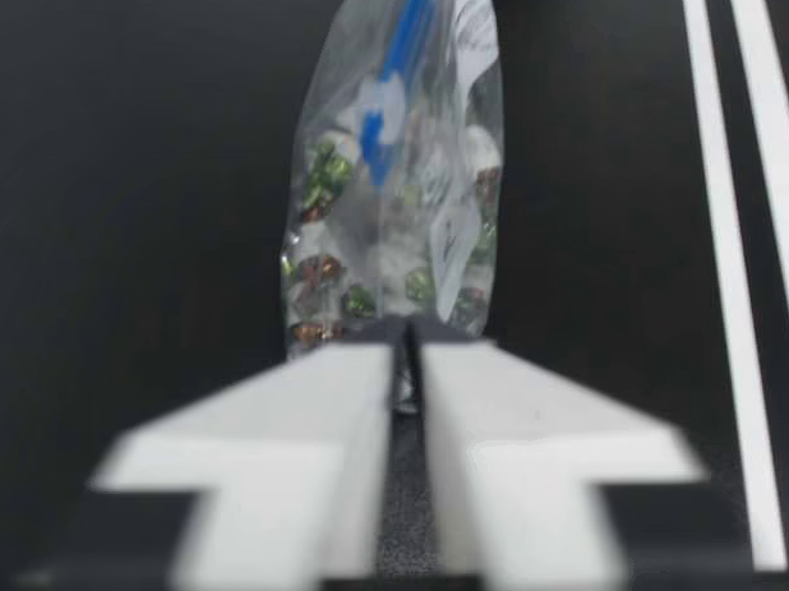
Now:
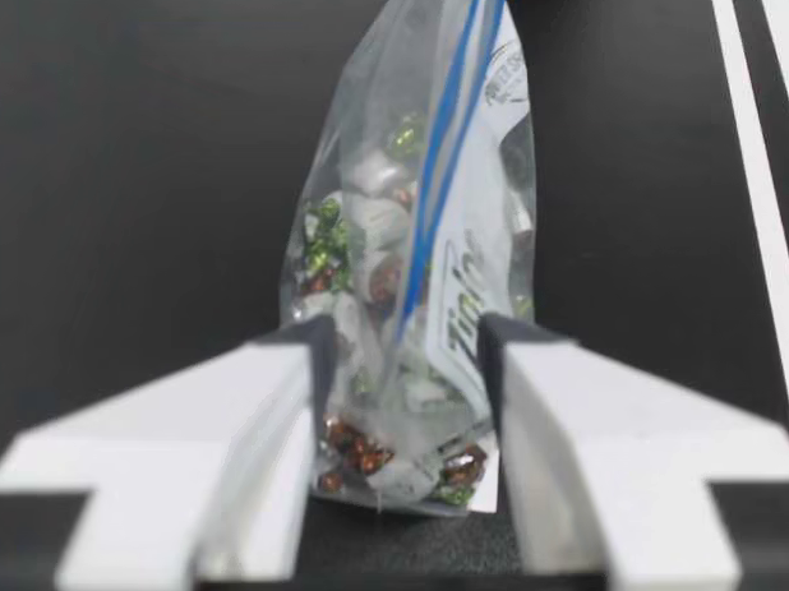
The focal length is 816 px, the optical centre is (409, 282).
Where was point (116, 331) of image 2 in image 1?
[130, 252]
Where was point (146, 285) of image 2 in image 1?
[155, 212]
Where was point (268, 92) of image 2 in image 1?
[266, 38]
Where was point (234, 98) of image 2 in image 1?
[233, 43]
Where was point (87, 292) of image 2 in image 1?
[102, 217]
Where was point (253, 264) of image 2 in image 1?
[253, 196]
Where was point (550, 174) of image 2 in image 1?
[525, 122]
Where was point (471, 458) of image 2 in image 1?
hidden
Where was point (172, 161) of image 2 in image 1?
[177, 99]
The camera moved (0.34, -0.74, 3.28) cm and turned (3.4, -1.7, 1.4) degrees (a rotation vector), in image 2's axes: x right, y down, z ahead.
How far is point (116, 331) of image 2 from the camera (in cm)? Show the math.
In image 1: (130, 252)
Lens distortion: small
Corrected for the turn = (130, 252) rotated by (-3.4, 1.7, -1.4) degrees = (157, 307)
Parallax in x = 157 - 116 = 41 px
Pixels from centre = 157 - 409 = -252 px
Depth = (focal length * move right - pixels from centre * move ahead) / parallax = (816 * 0.34 - (-252) * 3.28) / 41 = (277.44 - (-826.56)) / 41 = 1104 / 41 = 26.9 cm
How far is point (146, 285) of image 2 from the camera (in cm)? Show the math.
In image 1: (155, 212)
Lens distortion: small
Corrected for the turn = (155, 212) rotated by (-3.4, 1.7, -1.4) degrees = (181, 267)
Parallax in x = 181 - 146 = 35 px
Pixels from centre = 181 - 409 = -228 px
Depth = (focal length * move right - pixels from centre * move ahead) / parallax = (816 * 0.34 - (-228) * 3.28) / 35 = (277.44 - (-747.84)) / 35 = 1025.28 / 35 = 29.3 cm
